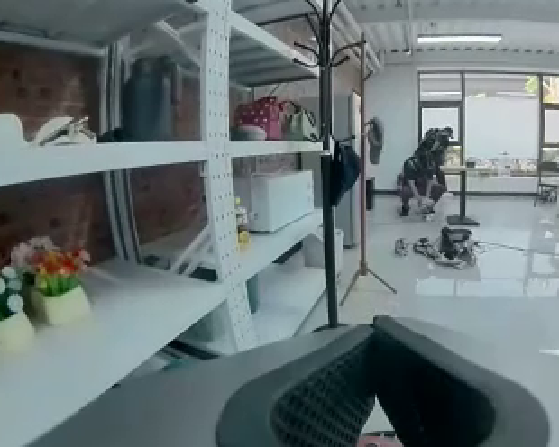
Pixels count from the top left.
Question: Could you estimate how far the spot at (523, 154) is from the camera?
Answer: 3.573 m or so.

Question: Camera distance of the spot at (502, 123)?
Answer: Maybe 3.618 m.

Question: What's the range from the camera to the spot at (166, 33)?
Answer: 0.773 m.

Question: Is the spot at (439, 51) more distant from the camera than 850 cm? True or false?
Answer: False

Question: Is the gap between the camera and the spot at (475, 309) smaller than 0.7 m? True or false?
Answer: False

